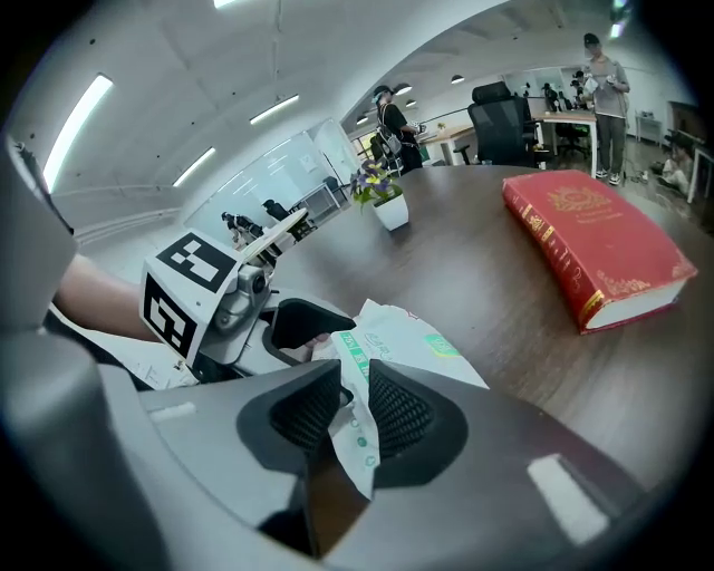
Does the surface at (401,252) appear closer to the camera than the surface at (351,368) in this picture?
no
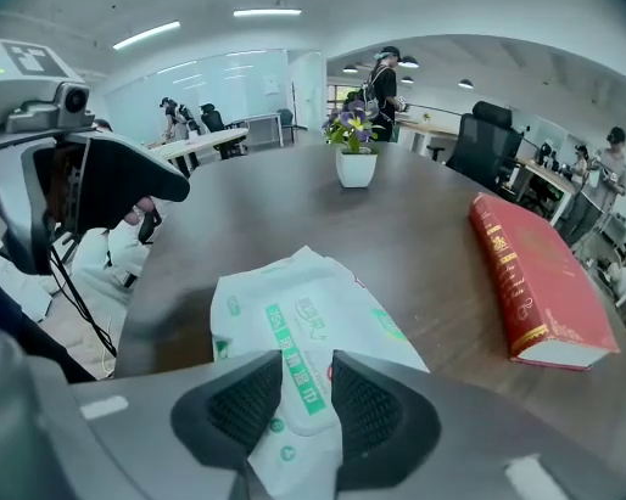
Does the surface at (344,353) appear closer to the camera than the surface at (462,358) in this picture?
yes
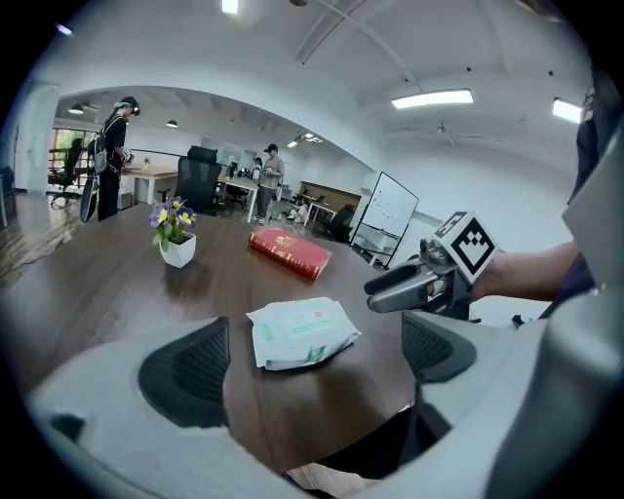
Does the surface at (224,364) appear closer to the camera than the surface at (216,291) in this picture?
yes
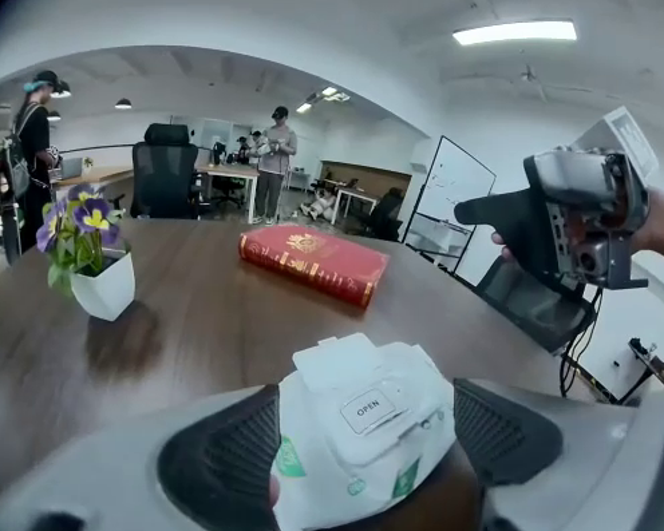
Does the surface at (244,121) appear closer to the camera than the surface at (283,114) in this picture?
no
